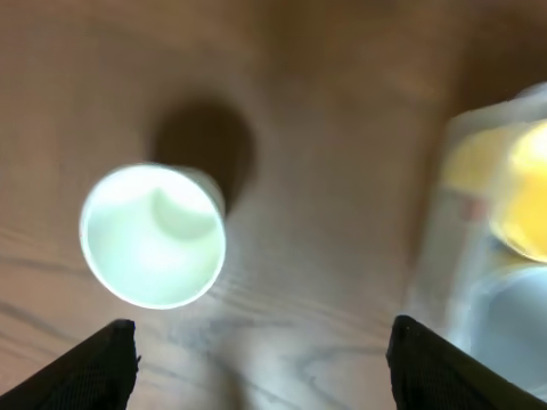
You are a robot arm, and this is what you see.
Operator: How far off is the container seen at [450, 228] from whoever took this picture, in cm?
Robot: 26.7 cm
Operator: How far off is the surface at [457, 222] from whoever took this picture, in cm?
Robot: 25.8 cm
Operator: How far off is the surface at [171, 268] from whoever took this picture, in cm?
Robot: 23.4 cm
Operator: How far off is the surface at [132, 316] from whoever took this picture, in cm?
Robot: 29.2 cm
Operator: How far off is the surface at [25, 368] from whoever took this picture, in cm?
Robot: 29.9 cm
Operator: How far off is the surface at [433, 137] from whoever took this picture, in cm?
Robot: 26.9 cm
